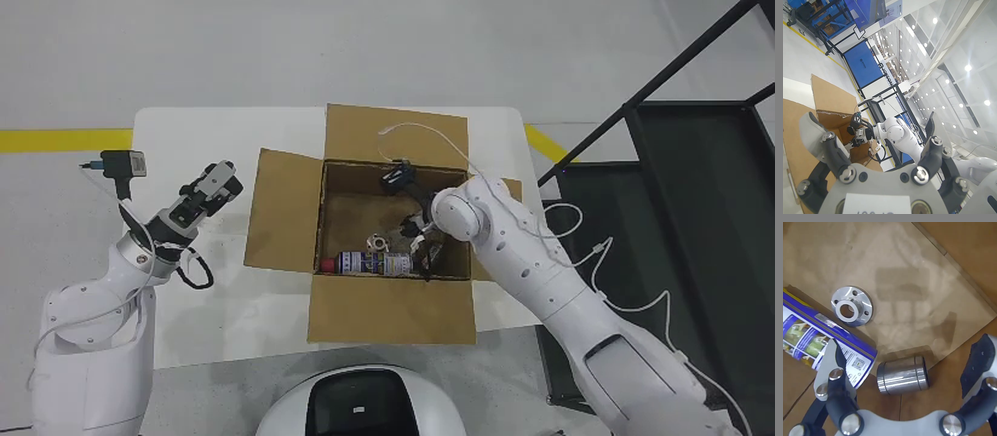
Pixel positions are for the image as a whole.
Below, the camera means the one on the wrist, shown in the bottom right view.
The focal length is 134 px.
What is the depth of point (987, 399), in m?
0.065
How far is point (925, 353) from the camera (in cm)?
21.5
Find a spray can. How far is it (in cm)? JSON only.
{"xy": [803, 336], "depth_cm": 14.4}
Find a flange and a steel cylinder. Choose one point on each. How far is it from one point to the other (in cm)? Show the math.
Flange: at (852, 305), depth ~ 16.7 cm
Steel cylinder: at (901, 375), depth ~ 18.3 cm
Difference across the image ~ 11.1 cm
Depth difference = 18.3 - 16.7 = 1.6 cm
Straight-line distance = sqrt(difference across the image**2 + depth difference**2) = sqrt(11.1**2 + 1.6**2) = 11.2 cm
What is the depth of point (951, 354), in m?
0.209
